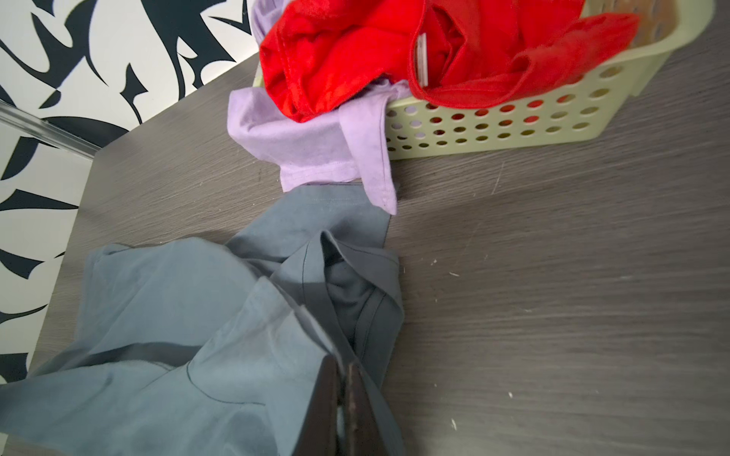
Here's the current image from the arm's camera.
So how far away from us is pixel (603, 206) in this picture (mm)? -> approximately 172 mm
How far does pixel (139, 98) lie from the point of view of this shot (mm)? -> approximately 565 mm
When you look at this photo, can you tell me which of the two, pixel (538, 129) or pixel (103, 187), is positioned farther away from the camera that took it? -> pixel (103, 187)
